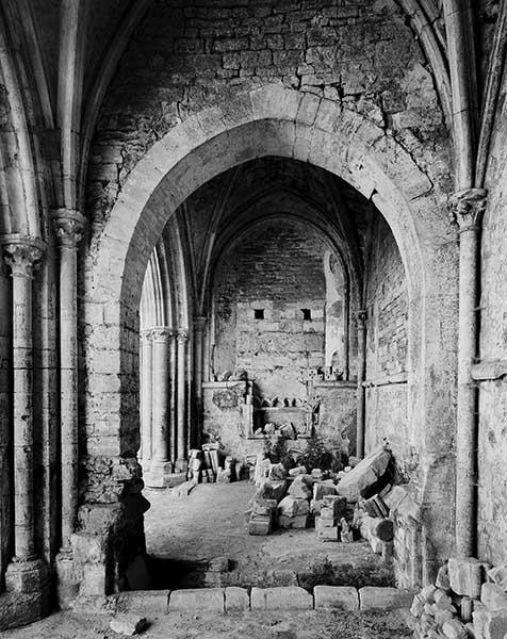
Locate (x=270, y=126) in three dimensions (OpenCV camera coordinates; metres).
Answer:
(0.16, -1.93, 4.66)

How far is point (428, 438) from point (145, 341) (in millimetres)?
6898

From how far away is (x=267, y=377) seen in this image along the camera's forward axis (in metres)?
11.3

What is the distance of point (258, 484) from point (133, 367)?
4.94m

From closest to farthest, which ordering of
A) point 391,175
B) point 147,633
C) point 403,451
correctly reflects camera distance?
point 147,633
point 391,175
point 403,451

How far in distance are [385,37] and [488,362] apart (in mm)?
3115

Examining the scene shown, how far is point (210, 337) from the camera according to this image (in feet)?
36.8

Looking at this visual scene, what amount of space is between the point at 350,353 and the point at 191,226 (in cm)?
455

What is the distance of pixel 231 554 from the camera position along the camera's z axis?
537 cm

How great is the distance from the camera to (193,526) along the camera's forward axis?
21.4 ft

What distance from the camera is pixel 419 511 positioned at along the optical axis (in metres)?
4.09

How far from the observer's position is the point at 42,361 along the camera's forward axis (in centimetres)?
419

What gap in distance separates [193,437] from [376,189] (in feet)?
24.8

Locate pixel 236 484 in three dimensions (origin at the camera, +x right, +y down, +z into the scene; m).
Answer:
(-0.34, 3.38, 9.61)

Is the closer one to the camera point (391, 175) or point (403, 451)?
point (391, 175)

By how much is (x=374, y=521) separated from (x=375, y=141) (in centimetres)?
406

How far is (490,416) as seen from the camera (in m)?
3.68

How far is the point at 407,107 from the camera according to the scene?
434cm

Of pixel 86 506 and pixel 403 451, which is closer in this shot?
pixel 86 506

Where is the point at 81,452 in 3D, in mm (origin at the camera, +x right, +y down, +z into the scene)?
(-1624, 1252, 4422)

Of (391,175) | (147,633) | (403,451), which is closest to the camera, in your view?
(147,633)

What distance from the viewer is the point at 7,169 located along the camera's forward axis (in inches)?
157
